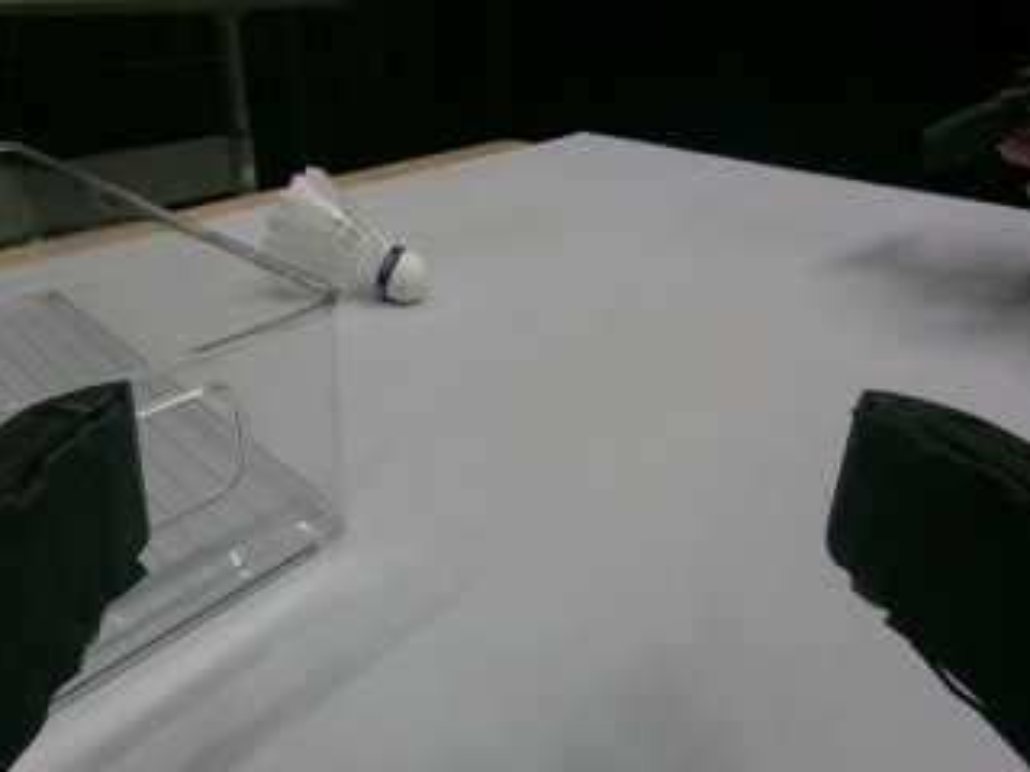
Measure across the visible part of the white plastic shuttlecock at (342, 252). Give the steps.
Real size: about 7.7 cm
Opposite edges: (280, 199), (397, 300)
Size in pixels = sqrt((397 - 280)^2 + (300 - 199)^2) = 155 px
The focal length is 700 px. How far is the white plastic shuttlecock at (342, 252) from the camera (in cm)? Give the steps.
Depth = focal length * real size / size in pixels = 700 * 7.7 / 155 = 34.8 cm
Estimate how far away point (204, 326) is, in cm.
23.7
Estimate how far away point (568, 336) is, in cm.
33.3
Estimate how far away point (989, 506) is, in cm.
6.8
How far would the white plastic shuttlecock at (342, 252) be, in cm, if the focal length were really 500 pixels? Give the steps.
Depth = focal length * real size / size in pixels = 500 * 7.7 / 155 = 24.8 cm
